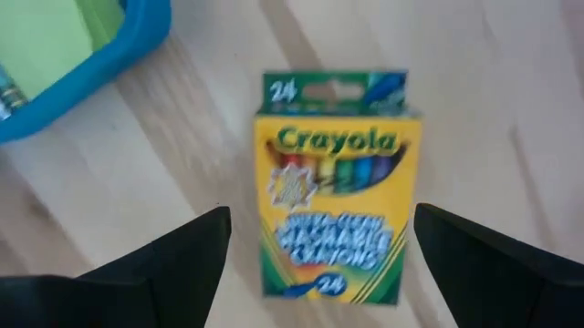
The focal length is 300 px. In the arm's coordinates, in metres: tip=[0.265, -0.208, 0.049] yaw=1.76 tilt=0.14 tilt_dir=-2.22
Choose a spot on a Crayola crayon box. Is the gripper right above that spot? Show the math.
Crayola crayon box: pixel (333, 186)
Where the gripper would land: (322, 202)
Error right in the picture ~ 0.004 m
Error up in the picture ~ 0.007 m
Picture right, in the arm's axes = (cos(yaw), sin(yaw)) = (cos(1.76), sin(1.76)) = (-0.188, 0.982)
Picture up, in the arm's axes = (-sin(yaw), cos(yaw)) = (-0.982, -0.188)
Move = error right * picture right + error up * picture up = 0.004 * (-0.188, 0.982) + 0.007 * (-0.982, -0.188) = (-0.008, 0.003) m
Target = tip + move = (0.265, -0.208) + (-0.008, 0.003) = (0.257, -0.205) m
Length of the move = sqrt((-0.008)**2 + 0.003**2) = 0.009 m
Lined up (within 0.02 m)? 0.009 < 0.02, so yes
